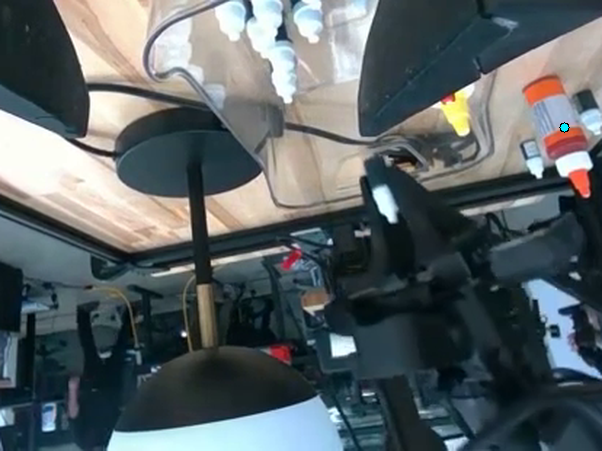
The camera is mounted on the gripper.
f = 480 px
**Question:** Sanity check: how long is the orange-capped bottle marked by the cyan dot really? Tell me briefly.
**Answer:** Roughly 12.0 centimetres at its longest.

